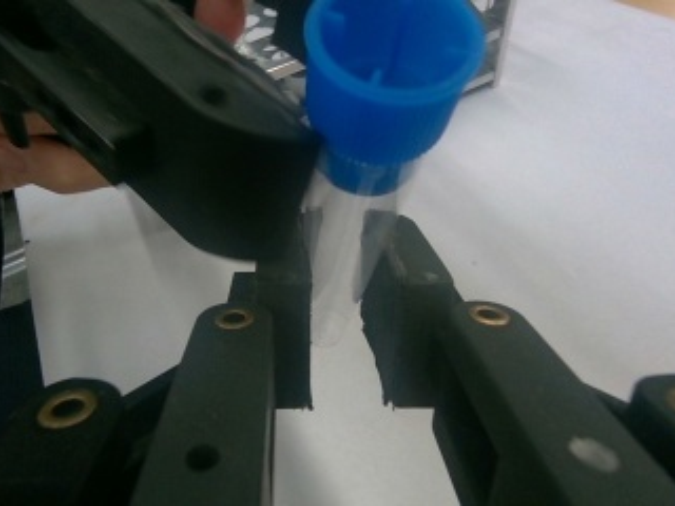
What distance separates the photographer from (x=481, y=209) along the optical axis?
259 mm

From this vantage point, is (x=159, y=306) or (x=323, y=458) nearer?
(x=323, y=458)

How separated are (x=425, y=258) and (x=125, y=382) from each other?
17.6 cm

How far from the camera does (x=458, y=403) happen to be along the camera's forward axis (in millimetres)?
74

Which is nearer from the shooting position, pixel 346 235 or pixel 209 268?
pixel 346 235

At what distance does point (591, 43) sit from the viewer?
0.361 m

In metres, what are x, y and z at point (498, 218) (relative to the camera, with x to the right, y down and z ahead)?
(0.086, -0.019, 0.254)

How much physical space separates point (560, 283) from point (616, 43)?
24.0 centimetres

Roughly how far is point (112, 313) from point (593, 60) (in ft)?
1.203

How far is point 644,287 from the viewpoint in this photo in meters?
0.220

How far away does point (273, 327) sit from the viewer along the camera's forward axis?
7.1 centimetres

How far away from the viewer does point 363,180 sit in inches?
2.78

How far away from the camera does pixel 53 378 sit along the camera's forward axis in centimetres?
20.9

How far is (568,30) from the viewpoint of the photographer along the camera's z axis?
1.234 feet

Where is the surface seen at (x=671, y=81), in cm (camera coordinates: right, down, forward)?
(22.1, -11.4, 32.1)

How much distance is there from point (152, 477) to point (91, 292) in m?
0.229

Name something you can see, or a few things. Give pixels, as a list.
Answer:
- cap (387, 81)

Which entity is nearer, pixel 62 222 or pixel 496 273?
pixel 496 273
